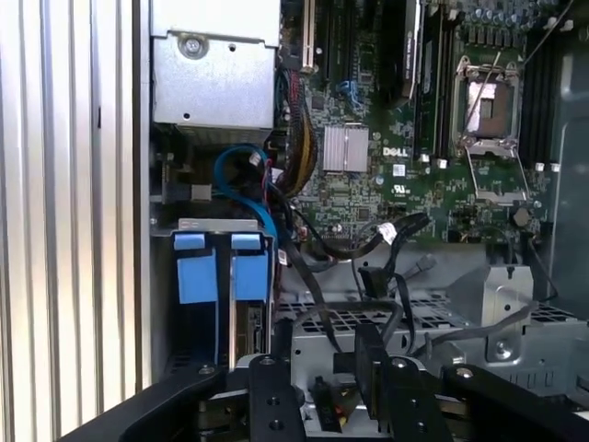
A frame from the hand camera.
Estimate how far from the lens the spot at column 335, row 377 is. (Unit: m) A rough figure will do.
0.29 m
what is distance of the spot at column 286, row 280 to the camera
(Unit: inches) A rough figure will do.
15 in
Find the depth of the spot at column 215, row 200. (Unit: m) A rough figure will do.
0.27 m
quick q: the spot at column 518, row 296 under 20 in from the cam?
Yes
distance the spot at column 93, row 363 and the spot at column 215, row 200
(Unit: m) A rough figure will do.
0.22 m
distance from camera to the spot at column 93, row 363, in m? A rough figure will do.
0.35 m
